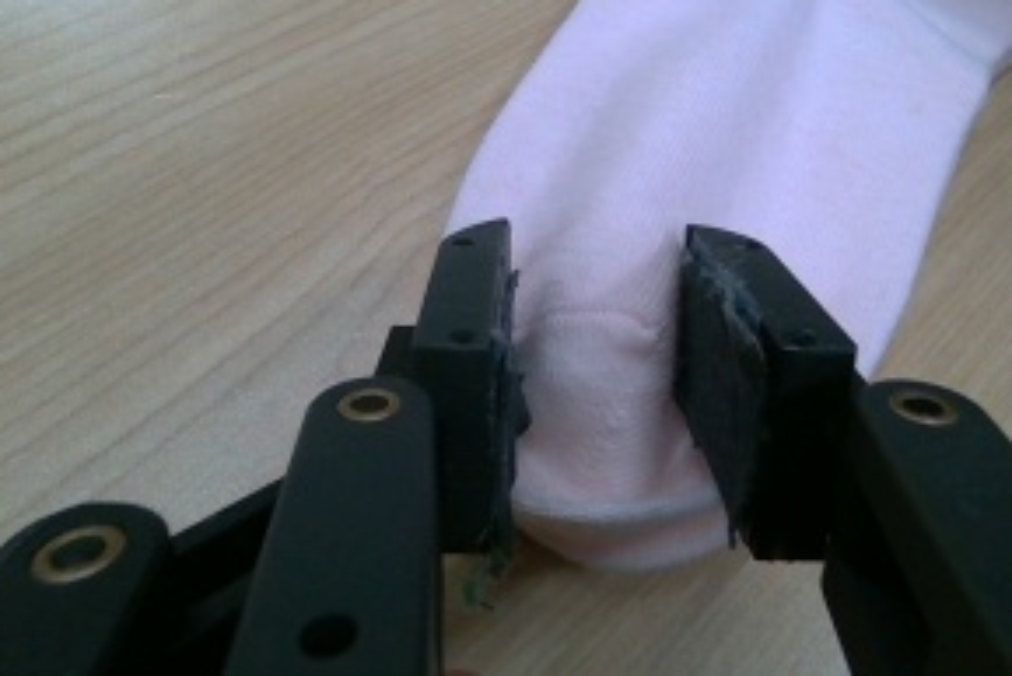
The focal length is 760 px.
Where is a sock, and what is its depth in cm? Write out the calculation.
Pixel: (751, 92)
Opposite edges: (523, 81), (908, 282)
Size in the image = sqrt((908 - 523)**2 + (282 - 81)**2) = 434 px
Physical size ~ 7.0 cm
Depth = focal length * physical size / size in the image = 760 * 7.0 / 434 = 12.3 cm
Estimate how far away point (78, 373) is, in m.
0.102
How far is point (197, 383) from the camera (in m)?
0.104
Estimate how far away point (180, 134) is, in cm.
12.2
